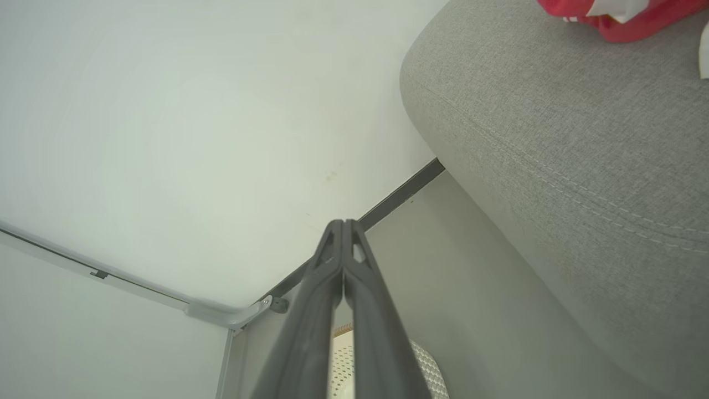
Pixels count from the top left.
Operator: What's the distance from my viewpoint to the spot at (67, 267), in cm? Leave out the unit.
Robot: 67.7
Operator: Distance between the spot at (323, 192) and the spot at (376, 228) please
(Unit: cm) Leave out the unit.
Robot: 19.8
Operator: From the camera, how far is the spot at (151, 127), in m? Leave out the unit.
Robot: 0.535
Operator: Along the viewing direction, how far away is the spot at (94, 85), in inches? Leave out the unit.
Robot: 18.3
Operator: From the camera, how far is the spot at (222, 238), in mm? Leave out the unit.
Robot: 744
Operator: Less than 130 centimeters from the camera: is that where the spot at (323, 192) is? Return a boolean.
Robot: True
